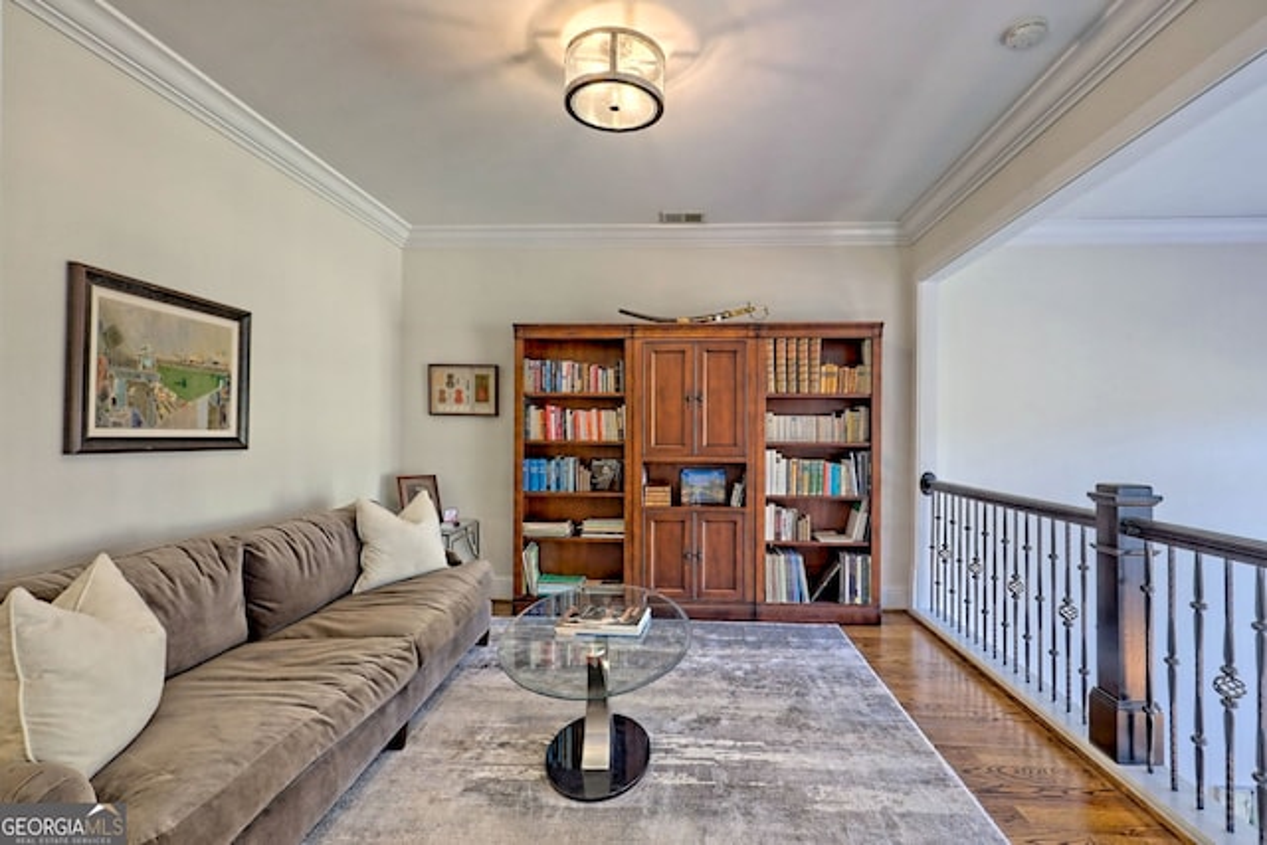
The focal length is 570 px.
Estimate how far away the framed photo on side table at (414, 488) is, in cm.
387.6
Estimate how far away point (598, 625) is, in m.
2.232
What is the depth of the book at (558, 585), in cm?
379.1
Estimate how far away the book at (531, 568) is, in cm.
383.0
